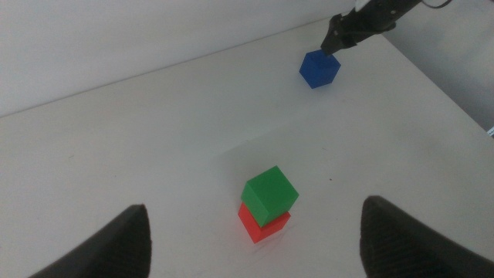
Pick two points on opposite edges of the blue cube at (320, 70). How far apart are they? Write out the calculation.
True size ≈ 6.8 cm
Opposite edges: (303, 62), (334, 77)
Apparent size = √((334 − 303)² + (77 − 62)²) = 34 px
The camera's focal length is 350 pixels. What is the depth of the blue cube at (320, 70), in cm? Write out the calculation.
Distance = focal length × true size / apparent size = 350 × 6.8 / 34 = 70.0 cm
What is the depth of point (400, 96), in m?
0.731
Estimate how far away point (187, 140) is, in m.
0.609
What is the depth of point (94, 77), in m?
0.587
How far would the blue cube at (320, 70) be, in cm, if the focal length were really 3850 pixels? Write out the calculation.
Distance = focal length × true size / apparent size = 3850 × 6.8 / 34 = 770.0 cm
